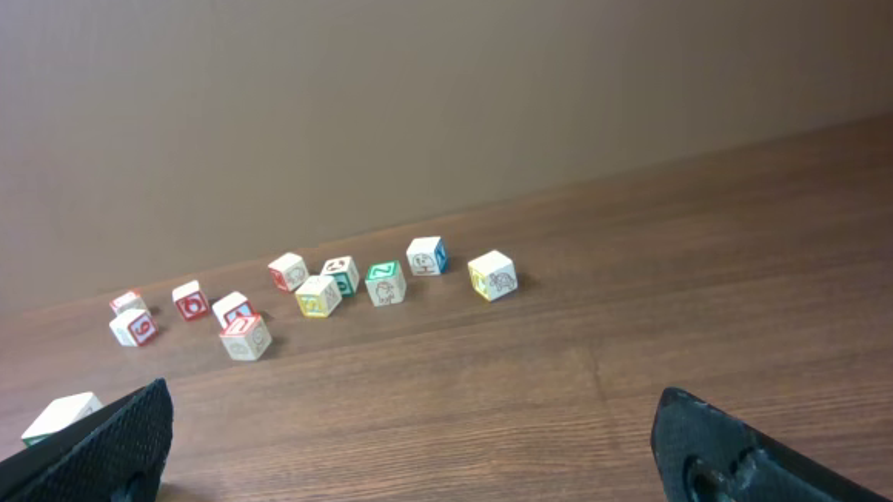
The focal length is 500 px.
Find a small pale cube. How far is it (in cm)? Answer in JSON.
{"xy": [490, 268], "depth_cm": 43.9}
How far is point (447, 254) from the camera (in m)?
0.542
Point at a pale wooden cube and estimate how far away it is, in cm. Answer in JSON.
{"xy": [319, 297], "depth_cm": 48.4}
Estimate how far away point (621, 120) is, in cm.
58.0
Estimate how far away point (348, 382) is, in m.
0.397
